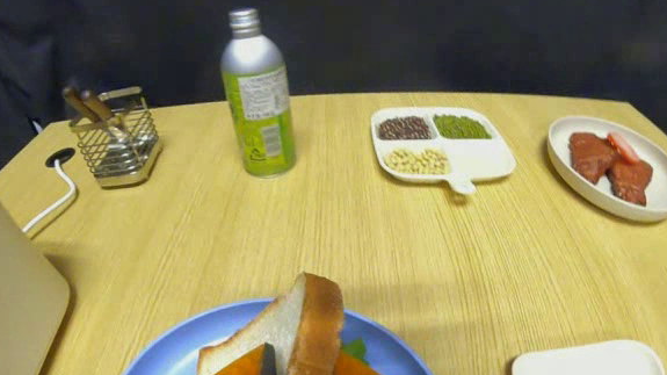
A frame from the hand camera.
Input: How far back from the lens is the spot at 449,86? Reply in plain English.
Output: The spot at 449,86 has a depth from the camera of 63.7cm.
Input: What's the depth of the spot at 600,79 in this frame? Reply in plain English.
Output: The depth of the spot at 600,79 is 58.1cm.
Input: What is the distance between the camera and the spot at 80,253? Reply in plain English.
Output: Along the camera's viewing axis, the spot at 80,253 is 32.2cm out.
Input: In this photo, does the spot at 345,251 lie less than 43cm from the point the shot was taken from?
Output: Yes.
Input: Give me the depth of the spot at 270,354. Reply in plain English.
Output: Judging by eye, the spot at 270,354 is 12.5cm from the camera.
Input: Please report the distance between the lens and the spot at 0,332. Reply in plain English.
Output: Seen from the camera, the spot at 0,332 lies at a depth of 16.5cm.
